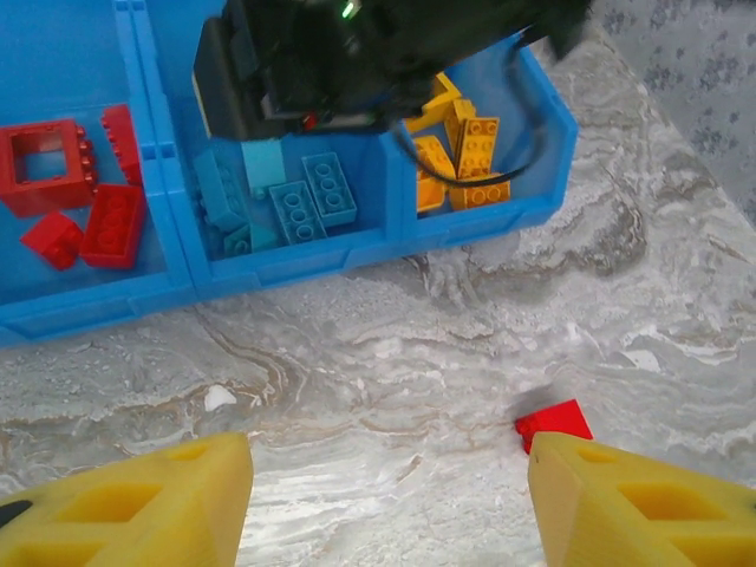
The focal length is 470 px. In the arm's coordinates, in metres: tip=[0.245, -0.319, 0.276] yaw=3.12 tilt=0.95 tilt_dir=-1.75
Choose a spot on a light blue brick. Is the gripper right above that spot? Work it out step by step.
Light blue brick: at (334, 201)
Going straight down, the gripper lands at: (311, 506)
Offset right in the picture ≈ 0.000 m
Offset up in the picture ≈ 0.237 m
Picture right, in the arm's axes = (cos(yaw), sin(yaw)) = (cos(3.12), sin(3.12)) = (-1.000, 0.022)
Picture up, in the arm's axes = (-sin(yaw), cos(yaw)) = (-0.022, -1.000)
Move = offset right × picture right + offset up × picture up = 0.000 × (-1.000, 0.022) + 0.237 × (-0.022, -1.000) = (-0.005, -0.237) m
Target = tip + move = (0.245, -0.319) + (-0.005, -0.237) = (0.240, -0.556) m
Distance to move = √((-0.005)² + (-0.237)²) = 0.237 m
Lined up (within 0.02 m)? 0.237 ≥ 0.02, so no
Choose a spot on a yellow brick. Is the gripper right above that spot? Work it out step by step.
Yellow brick: at (447, 93)
Going straight down, the gripper lands at: (311, 506)
Offset right in the picture ≈ 0.103 m
Offset up in the picture ≈ 0.371 m
Picture right, in the arm's axes = (cos(yaw), sin(yaw)) = (cos(3.12), sin(3.12)) = (-1.000, 0.022)
Picture up, in the arm's axes = (-sin(yaw), cos(yaw)) = (-0.022, -1.000)
Move = offset right × picture right + offset up × picture up = 0.103 × (-1.000, 0.022) + 0.371 × (-0.022, -1.000) = (-0.111, -0.369) m
Target = tip + move = (0.245, -0.319) + (-0.111, -0.369) = (0.134, -0.688) m
Distance to move = √((-0.111)² + (-0.369)²) = 0.385 m
Lined up (within 0.02 m)? 0.385 ≥ 0.02, so no
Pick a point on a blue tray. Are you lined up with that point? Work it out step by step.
Blue tray: at (90, 56)
Going straight down, the gripper lands at: (311, 506)
Offset right in the picture ≈ -0.206 m
Offset up in the picture ≈ 0.322 m
Picture right, in the arm's axes = (cos(yaw), sin(yaw)) = (cos(3.12), sin(3.12)) = (-1.000, 0.022)
Picture up, in the arm's axes = (-sin(yaw), cos(yaw)) = (-0.022, -1.000)
Move = offset right × picture right + offset up × picture up = -0.206 × (-1.000, 0.022) + 0.322 × (-0.022, -1.000) = (0.199, -0.327) m
Target = tip + move = (0.245, -0.319) + (0.199, -0.327) = (0.444, -0.646) m
Distance to move = √(0.199² + (-0.327)²) = 0.383 m
Lined up (within 0.02 m)? 0.383 ≥ 0.02, so no
